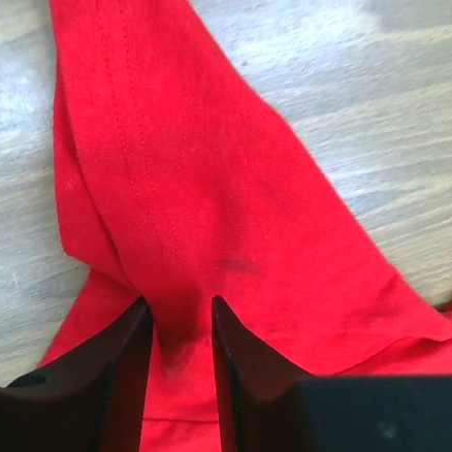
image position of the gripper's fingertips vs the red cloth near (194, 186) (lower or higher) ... lower
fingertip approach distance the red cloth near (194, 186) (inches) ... 1
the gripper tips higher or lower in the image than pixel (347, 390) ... higher
